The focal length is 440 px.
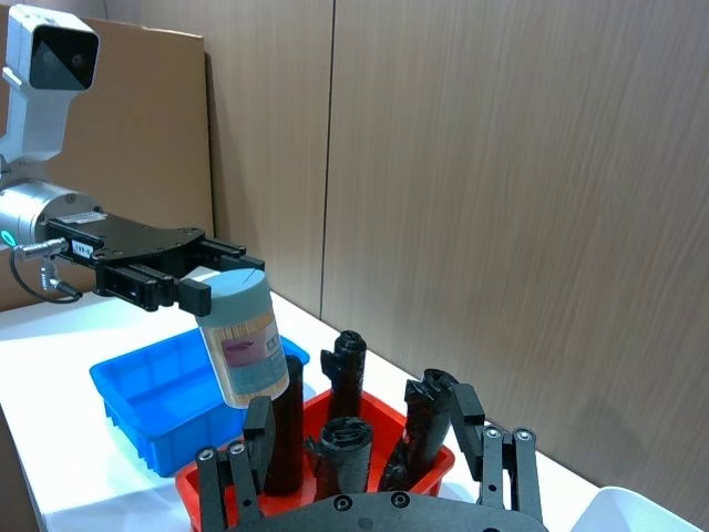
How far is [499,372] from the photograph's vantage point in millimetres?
606

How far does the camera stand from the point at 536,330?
55.2 cm

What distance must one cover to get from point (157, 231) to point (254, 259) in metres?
0.076

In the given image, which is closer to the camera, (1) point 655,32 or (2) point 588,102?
(1) point 655,32

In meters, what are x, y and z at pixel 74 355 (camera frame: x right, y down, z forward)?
(-0.452, 0.144, 0.705)

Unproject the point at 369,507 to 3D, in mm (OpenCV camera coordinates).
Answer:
(4, 60, 109)

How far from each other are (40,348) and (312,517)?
2.599 feet

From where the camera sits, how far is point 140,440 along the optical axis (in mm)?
495

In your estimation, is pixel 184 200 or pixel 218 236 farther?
pixel 218 236

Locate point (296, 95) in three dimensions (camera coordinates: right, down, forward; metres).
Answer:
(-0.100, -0.305, 0.778)

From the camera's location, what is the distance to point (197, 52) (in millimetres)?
930

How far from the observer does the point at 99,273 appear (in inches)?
10.33

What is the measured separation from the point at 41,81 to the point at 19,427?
1.591 ft

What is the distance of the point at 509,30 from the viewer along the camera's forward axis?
493 millimetres

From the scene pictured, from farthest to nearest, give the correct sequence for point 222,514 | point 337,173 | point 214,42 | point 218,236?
1. point 218,236
2. point 214,42
3. point 337,173
4. point 222,514

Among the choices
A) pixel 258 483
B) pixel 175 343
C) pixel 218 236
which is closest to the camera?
pixel 258 483

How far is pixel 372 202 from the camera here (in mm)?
707

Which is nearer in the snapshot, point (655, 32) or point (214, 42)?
point (655, 32)

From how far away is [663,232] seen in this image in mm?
431

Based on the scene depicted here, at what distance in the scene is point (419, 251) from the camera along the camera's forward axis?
2.162 ft

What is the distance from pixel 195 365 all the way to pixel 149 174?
0.484m

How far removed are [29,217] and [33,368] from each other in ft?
1.601

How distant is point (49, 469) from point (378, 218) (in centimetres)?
54.2
